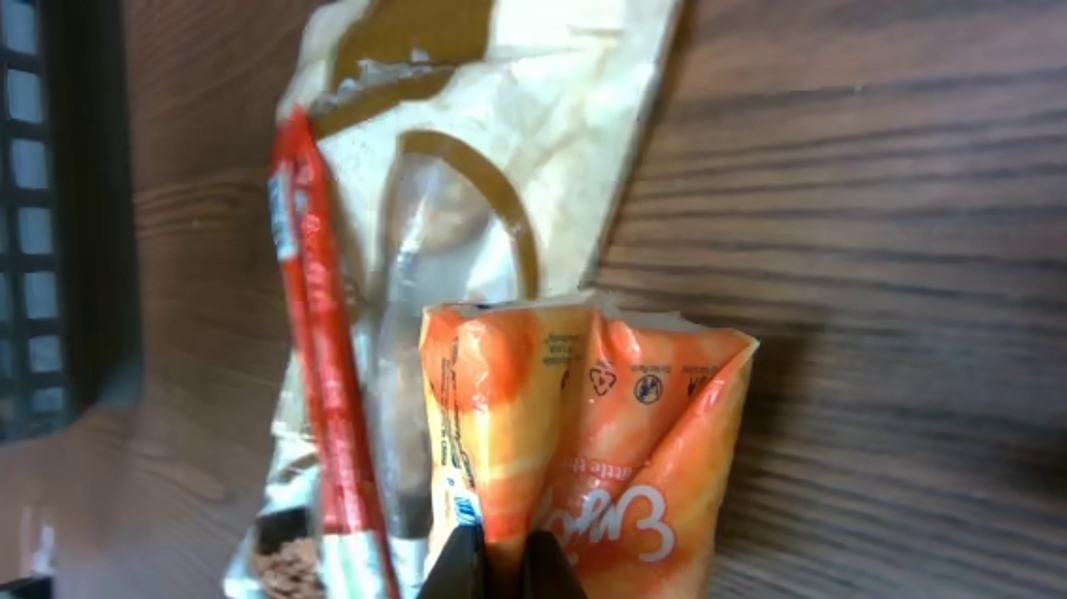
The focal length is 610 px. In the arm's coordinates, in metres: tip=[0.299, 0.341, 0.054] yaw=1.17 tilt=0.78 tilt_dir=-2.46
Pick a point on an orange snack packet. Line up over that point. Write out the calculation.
Orange snack packet: pixel (619, 443)
Spot straight below the gripper: (691, 469)
Gap right in the picture ~ 0.010 m, ignoring height (the point only appears left of the landing spot because of the viewpoint)
Gap up in the picture ~ 0.017 m
Picture right, in the arm's axes = (cos(yaw), sin(yaw)) = (cos(1.17), sin(1.17)) = (0.390, 0.921)
Picture up, in the arm's axes = (-sin(yaw), cos(yaw)) = (-0.921, 0.390)
Move = gap right * picture right + gap up * picture up = 0.010 * (0.390, 0.921) + 0.017 * (-0.921, 0.390) = (-0.012, 0.016) m
Goal = tip + move = (0.299, 0.341) + (-0.012, 0.016) = (0.287, 0.357) m
Length of the move = sqrt((-0.012)**2 + 0.016**2) = 0.02000 m
Lined up before moving (within 0.02 m)? 0.02000 >= 0.02, so no
